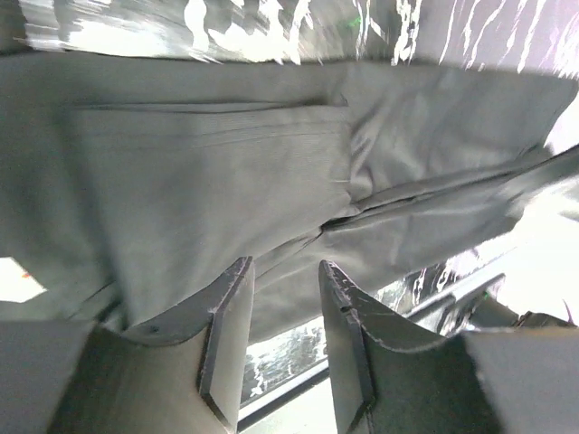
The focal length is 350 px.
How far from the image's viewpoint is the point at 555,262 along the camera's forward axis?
29.88 inches

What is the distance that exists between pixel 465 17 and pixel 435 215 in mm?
191

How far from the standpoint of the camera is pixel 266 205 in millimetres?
207

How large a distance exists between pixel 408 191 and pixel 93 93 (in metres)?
0.26

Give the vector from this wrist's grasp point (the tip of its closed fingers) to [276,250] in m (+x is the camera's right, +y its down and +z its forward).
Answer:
(-0.008, 0.002, 0.097)

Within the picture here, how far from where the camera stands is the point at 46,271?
6.72 inches

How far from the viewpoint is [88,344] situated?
0.04m

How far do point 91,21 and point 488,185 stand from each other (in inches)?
16.69

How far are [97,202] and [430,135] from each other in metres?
0.27

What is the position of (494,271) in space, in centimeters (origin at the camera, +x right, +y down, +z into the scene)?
(35.6, 9.0, 61.1)

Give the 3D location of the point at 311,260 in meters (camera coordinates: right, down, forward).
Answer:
(0.017, 0.033, 0.285)

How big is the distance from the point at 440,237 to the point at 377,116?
220mm

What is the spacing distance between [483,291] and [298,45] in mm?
575

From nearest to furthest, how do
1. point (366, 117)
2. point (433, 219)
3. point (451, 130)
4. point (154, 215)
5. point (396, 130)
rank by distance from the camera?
1. point (154, 215)
2. point (366, 117)
3. point (396, 130)
4. point (451, 130)
5. point (433, 219)

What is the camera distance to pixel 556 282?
0.77 m

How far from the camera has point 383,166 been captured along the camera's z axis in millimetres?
284

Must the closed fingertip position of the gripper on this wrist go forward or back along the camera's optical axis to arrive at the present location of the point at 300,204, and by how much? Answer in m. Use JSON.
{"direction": "forward", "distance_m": 0.073}

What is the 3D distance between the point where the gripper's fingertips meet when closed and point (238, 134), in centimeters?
7.4

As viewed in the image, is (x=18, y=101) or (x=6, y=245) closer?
(x=18, y=101)

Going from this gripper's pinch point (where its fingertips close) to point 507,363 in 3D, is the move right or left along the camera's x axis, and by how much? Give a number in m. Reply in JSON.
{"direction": "right", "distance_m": 0.022}

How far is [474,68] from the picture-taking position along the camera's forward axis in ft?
1.00

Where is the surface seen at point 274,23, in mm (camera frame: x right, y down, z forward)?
(-9, -103, 183)

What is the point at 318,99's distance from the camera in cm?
21.3

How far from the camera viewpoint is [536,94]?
40.2 centimetres

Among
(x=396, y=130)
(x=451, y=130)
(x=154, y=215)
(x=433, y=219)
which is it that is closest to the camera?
(x=154, y=215)

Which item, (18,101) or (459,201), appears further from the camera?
(459,201)

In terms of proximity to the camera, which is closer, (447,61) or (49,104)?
(49,104)
